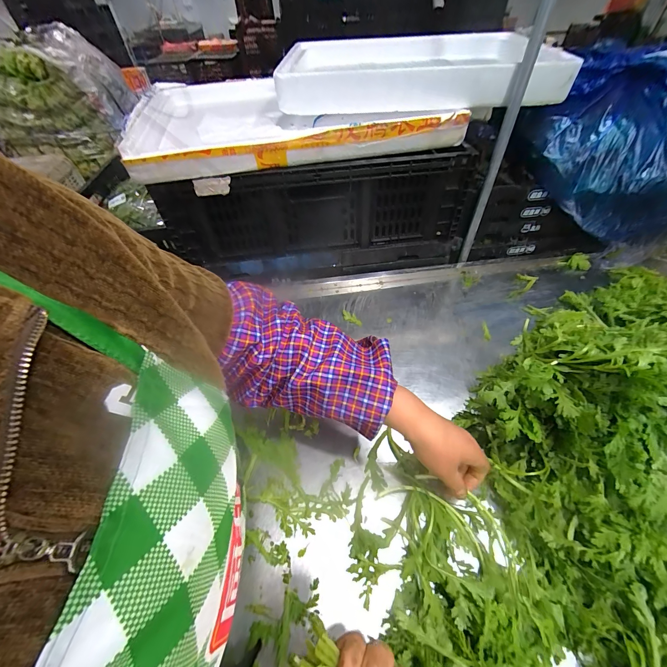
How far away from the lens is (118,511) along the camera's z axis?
15.9 centimetres

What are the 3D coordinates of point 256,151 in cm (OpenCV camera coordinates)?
(-13.0, -30.8, 50.5)

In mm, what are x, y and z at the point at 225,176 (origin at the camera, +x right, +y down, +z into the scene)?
(-190, -277, 526)

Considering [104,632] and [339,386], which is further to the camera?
[339,386]

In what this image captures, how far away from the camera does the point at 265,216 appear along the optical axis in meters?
0.601

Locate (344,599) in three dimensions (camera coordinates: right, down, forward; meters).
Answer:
(0.013, 0.312, 0.351)

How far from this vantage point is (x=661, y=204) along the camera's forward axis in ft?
1.869

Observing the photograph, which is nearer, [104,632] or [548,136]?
[104,632]

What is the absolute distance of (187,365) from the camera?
0.252 m

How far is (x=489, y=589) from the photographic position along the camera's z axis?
319 mm

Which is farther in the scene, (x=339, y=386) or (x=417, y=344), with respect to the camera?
(x=417, y=344)

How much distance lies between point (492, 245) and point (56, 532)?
84.1cm

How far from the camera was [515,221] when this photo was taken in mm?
693

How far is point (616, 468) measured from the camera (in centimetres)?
31.4

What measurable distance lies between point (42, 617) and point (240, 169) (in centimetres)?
56.7

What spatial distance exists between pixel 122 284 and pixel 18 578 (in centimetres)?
15.2

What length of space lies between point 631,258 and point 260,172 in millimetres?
868

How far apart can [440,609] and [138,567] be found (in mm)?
324

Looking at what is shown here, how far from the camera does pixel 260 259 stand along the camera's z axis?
2.188 feet

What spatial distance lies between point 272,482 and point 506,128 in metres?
0.696

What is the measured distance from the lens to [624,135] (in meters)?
0.550

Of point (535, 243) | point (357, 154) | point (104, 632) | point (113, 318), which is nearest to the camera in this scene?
point (104, 632)

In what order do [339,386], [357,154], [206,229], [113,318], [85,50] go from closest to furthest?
[113,318], [339,386], [357,154], [206,229], [85,50]
